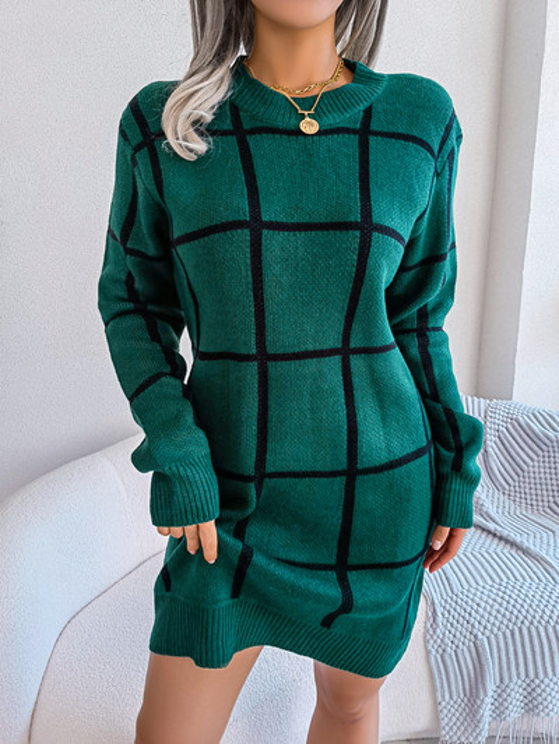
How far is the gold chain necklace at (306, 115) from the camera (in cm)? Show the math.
Opposite edges: (246, 68), (345, 68)
Real size ≈ 12.9 cm
Size in pixels = 345 - 246 = 99 px
Focal length ≈ 580 px
Distance = focal length × real size / size in pixels = 580 × 12.9 / 99 = 75.6 cm
